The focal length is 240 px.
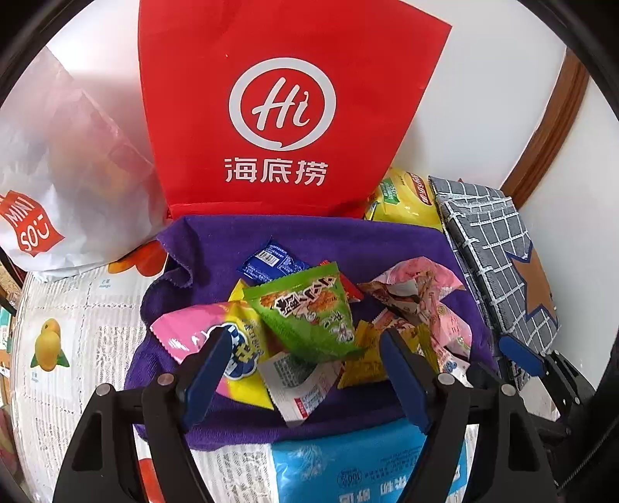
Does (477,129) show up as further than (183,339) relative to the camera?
Yes

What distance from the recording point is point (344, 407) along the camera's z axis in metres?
0.178

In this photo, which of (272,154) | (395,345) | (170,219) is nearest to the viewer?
(395,345)

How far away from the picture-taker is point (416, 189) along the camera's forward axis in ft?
1.034

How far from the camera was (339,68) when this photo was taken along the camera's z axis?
5.02 inches

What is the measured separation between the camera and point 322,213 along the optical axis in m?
0.257

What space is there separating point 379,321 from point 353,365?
0.064m

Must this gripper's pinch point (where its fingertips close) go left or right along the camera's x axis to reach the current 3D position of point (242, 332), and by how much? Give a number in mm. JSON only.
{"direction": "left", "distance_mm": 41}

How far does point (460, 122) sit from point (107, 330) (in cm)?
57.8

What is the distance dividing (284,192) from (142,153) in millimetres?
175

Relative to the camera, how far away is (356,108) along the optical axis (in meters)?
0.158

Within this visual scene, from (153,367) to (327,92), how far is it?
0.810ft

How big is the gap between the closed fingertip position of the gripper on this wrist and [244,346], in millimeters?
44

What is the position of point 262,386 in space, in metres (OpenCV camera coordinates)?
(-0.028, 0.078, 0.143)

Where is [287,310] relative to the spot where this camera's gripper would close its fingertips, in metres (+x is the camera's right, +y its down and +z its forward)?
(-0.011, -0.009, 0.016)

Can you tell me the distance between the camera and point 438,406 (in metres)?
0.061

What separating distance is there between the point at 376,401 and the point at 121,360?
24.4cm

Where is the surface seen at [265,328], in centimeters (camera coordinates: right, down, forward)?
(-2.6, 4.0, 15.4)

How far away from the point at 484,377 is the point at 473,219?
11.72 inches

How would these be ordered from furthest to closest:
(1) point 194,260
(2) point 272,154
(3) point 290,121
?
(1) point 194,260 > (2) point 272,154 > (3) point 290,121

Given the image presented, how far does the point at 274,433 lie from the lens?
137 mm

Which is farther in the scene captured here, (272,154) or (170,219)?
(170,219)

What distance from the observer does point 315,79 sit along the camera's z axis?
0.135 meters

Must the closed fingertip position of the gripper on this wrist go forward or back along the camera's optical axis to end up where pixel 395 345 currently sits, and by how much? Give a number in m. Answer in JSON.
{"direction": "back", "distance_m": 0.035}

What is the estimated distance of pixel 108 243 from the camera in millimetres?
188

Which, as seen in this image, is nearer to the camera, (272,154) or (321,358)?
(321,358)

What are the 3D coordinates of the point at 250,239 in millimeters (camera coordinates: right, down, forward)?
(-60, -32, 251)
